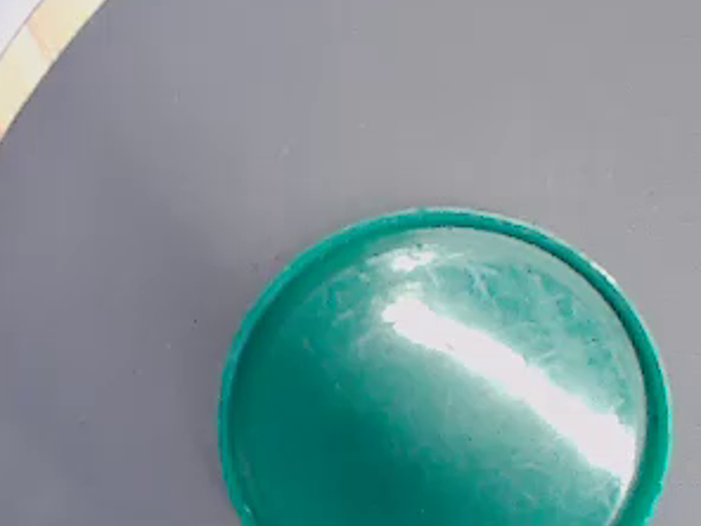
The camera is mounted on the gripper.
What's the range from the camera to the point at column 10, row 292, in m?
0.147 m
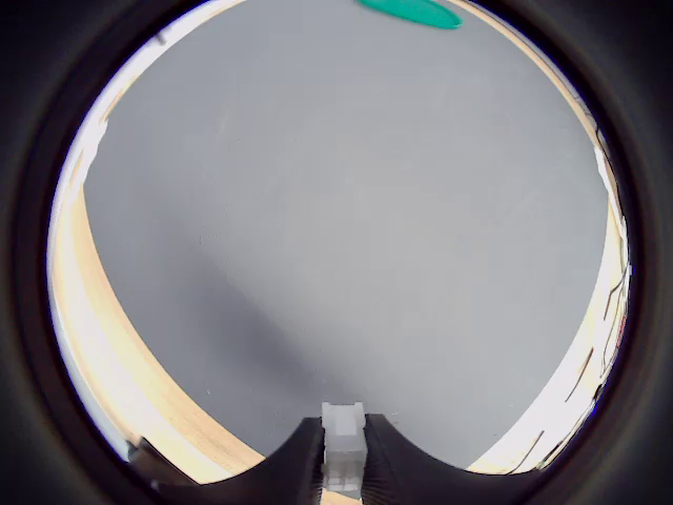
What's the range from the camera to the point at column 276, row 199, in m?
0.112 m
